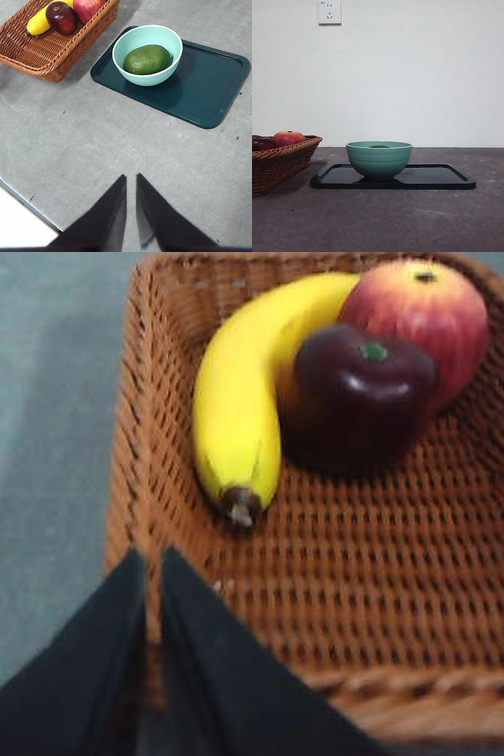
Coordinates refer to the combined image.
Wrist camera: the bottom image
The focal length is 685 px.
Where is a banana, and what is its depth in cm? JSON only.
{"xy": [241, 396], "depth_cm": 28.6}
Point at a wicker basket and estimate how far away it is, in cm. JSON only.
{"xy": [415, 632], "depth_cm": 23.7}
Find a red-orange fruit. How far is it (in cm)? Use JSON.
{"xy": [423, 313], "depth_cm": 30.3}
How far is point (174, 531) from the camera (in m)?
0.238
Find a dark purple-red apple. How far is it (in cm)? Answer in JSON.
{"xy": [357, 396], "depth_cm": 26.6}
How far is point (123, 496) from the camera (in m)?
0.218
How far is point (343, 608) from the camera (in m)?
0.243
